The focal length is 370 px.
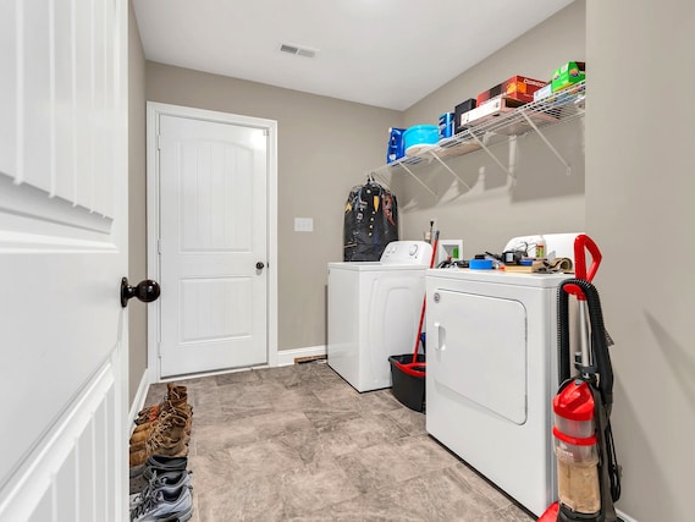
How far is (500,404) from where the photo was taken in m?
1.52

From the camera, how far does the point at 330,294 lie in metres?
3.19

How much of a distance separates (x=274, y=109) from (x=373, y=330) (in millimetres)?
2124

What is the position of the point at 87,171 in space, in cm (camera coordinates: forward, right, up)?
(52, -35, 12)

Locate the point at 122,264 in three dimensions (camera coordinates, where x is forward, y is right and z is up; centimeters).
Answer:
(78, -46, -1)

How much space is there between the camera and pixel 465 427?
1735 millimetres

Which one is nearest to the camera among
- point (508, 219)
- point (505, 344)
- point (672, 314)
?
point (672, 314)

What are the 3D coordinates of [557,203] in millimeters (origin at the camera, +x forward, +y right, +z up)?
(2195, 1257, 342)

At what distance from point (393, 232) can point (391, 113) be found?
4.17 feet

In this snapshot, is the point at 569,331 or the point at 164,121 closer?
the point at 569,331

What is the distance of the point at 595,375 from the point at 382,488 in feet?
3.27

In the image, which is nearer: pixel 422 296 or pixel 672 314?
pixel 672 314

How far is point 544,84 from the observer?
2.17 meters

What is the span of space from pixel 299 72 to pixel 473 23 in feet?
4.54

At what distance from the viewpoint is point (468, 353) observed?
1.69 meters

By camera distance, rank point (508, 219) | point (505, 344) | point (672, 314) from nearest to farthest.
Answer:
point (672, 314) < point (505, 344) < point (508, 219)

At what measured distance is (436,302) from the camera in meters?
1.92

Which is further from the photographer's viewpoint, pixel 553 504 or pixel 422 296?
pixel 422 296

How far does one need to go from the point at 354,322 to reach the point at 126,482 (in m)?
1.99

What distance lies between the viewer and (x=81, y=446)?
1.66 ft

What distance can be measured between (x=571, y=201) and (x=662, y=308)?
43.8 inches

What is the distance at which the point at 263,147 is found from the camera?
3306mm

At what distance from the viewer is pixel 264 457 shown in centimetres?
188
